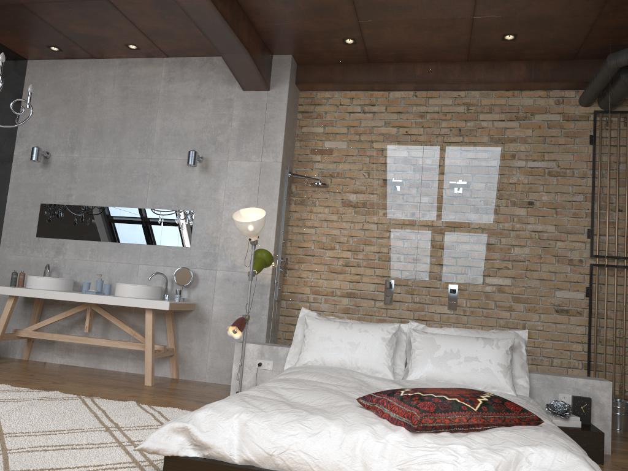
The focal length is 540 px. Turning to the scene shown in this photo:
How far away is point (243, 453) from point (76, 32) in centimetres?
487

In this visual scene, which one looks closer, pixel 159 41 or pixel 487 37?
pixel 487 37

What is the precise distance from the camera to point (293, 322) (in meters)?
4.59

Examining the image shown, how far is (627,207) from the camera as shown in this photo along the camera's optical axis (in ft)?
16.5

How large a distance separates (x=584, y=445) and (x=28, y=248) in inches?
221

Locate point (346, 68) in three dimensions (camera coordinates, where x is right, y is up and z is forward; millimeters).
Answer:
(283, 1463, 4777)

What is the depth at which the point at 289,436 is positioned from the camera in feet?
7.39

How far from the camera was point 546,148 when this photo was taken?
4.33 meters

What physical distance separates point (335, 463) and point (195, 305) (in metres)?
3.55

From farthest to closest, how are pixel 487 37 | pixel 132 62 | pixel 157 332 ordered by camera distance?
pixel 132 62, pixel 157 332, pixel 487 37

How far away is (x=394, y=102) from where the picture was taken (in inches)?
183

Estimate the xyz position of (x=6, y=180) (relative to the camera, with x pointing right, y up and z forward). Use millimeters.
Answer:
(-3450, 616, 6100)

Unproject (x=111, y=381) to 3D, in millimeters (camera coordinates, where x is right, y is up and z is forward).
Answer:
(-1843, -1330, 4944)

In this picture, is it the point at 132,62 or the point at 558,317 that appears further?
the point at 132,62

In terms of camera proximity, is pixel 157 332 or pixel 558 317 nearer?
pixel 558 317

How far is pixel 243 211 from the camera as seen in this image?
171 inches

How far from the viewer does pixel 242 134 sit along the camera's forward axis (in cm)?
560

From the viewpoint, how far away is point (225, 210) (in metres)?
5.53

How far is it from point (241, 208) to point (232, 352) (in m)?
1.44

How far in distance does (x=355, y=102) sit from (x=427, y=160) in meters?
0.81

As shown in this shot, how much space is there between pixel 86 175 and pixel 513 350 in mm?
4655

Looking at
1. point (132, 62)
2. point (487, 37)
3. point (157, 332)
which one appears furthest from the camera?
point (132, 62)

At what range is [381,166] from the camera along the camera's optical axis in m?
4.60
